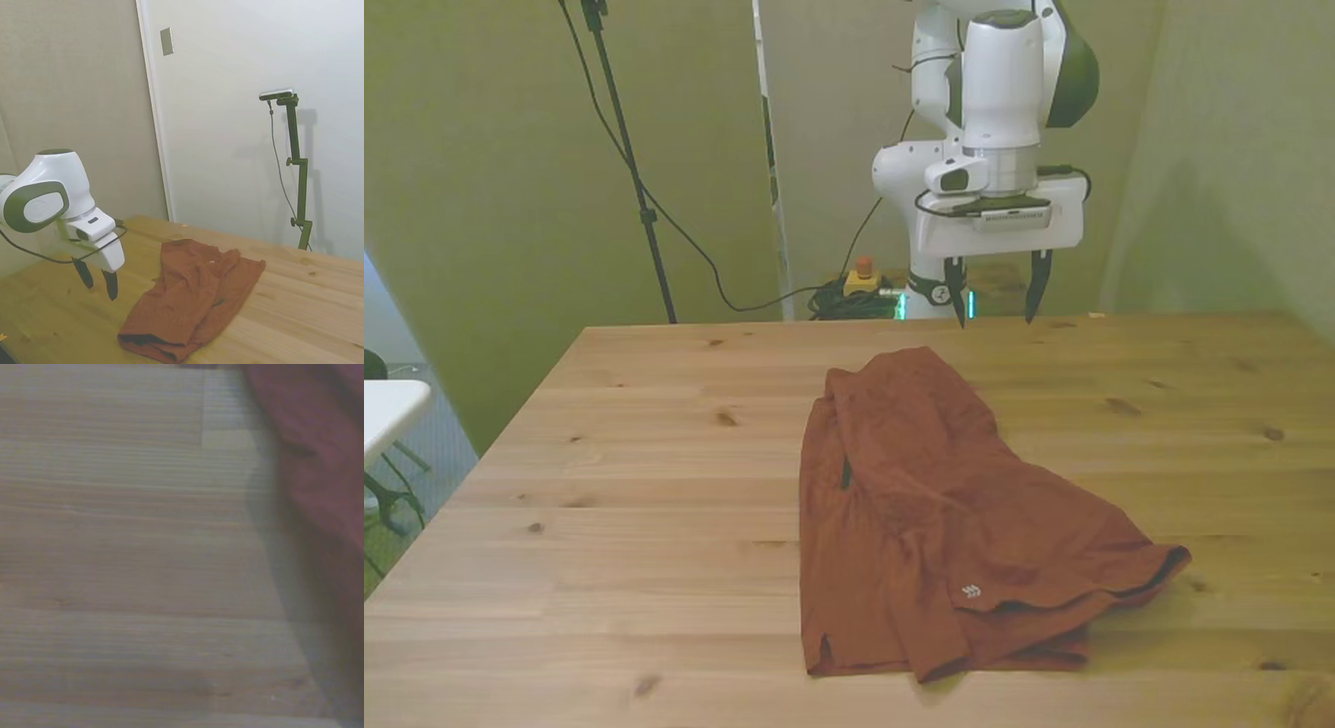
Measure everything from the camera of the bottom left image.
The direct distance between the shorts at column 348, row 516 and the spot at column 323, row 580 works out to 3.6 cm.
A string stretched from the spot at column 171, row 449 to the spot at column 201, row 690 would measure 13.1 cm.
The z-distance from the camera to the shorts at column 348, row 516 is 24.1 cm.
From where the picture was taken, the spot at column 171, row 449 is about 26.1 cm away.
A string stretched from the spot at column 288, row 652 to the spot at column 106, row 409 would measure 16.6 cm.
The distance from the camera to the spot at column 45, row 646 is 24.7 cm.
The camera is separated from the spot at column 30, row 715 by 24.2 cm.
